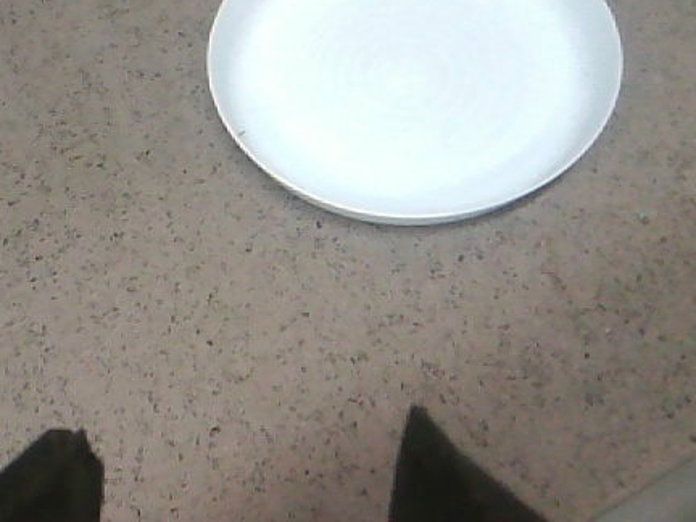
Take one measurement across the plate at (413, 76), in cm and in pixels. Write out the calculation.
Physical size ~ 17.7 cm
Edge pixels: (210, 90), (619, 90)
Size in the image = 619 - 210 = 409 px
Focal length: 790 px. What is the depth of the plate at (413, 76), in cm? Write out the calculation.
Distance = focal length * physical size / size in the image = 790 * 17.7 / 409 = 34.2 cm
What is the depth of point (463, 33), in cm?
38.0
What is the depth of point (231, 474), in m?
0.299
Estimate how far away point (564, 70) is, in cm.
36.2
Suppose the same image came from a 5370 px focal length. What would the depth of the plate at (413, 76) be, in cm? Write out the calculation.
Distance = focal length * physical size / size in the image = 5370 * 17.7 / 409 = 232.4 cm
